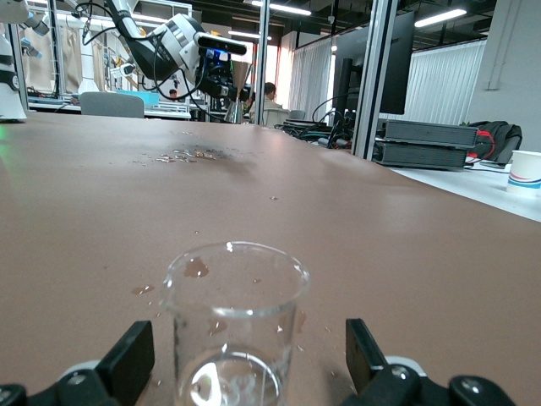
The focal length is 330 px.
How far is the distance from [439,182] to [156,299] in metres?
0.680

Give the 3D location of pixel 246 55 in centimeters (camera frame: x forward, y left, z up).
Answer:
(72.2, 5.7, 33.0)

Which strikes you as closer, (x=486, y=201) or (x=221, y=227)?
(x=221, y=227)

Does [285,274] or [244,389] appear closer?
[244,389]

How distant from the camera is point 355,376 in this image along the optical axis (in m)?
0.132

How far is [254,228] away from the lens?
328mm

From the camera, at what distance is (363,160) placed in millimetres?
800

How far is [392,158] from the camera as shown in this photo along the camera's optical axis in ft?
2.874

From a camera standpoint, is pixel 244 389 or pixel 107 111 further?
pixel 107 111

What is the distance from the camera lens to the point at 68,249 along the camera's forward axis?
25.3cm

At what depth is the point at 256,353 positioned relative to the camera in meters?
0.165

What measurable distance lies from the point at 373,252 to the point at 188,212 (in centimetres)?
19.5

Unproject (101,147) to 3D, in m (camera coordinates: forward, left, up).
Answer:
(0.717, 0.376, 0.125)

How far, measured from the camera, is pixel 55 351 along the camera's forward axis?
154 millimetres

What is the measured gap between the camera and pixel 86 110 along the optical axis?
2.393 meters

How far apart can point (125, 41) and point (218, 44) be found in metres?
0.261

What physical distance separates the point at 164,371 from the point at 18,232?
21.3cm
